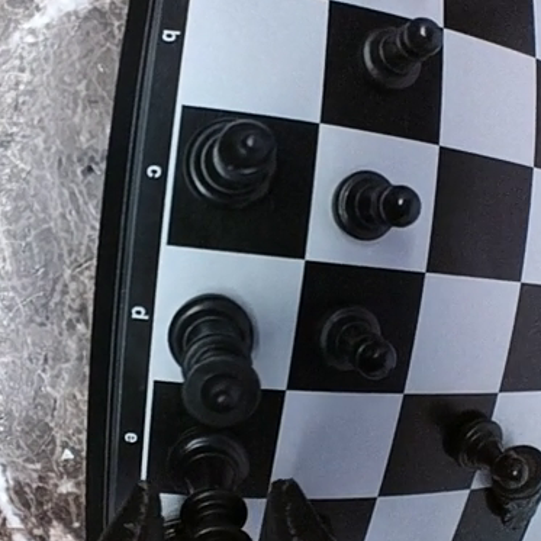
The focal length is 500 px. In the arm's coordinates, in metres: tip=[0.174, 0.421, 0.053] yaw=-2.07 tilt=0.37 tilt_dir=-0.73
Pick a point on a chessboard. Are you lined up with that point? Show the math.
Chessboard: pixel (527, 300)
Going straight down, the gripper lands at: (211, 486)
Offset right in the image ≈ 0.089 m
Offset up in the image ≈ 0.036 m
Image right, in the arm's axes = (cos(yaw), sin(yaw)) = (cos(-2.07), sin(-2.07)) = (-0.479, -0.878)
Image up, in the arm's axes = (-sin(yaw), cos(yaw)) = (0.878, -0.479)
Move = offset right × image right + offset up × image up = 0.089 × (-0.479, -0.878) + 0.036 × (0.878, -0.479) = (-0.011, -0.095) m
Target = tip + move = (0.174, 0.421) + (-0.011, -0.095) = (0.163, 0.326) m
Length of the move = √((-0.011)² + (-0.095)²) = 0.096 m
Lined up (within 0.02 m)? 0.096 ≥ 0.02, so no
